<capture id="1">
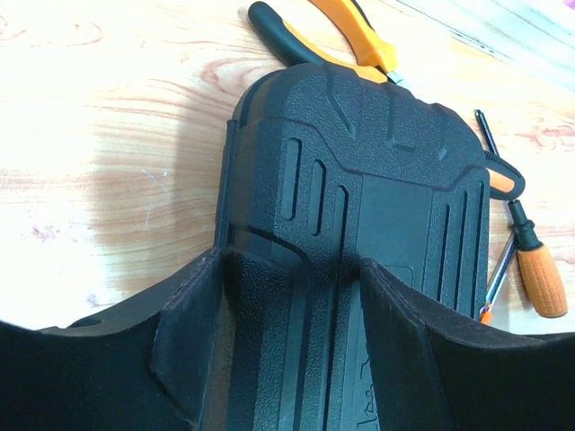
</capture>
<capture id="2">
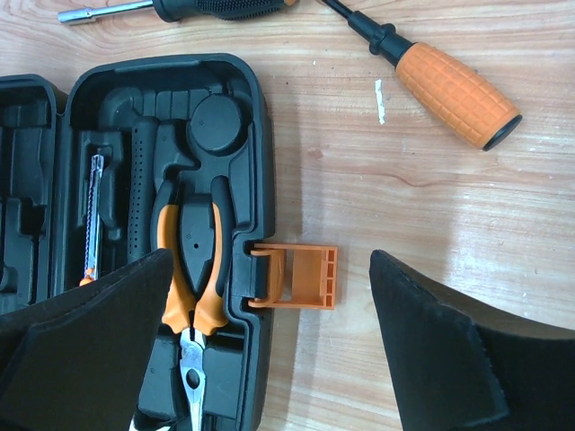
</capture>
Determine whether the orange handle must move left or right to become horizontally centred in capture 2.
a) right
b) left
a
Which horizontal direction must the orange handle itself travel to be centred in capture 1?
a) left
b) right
a
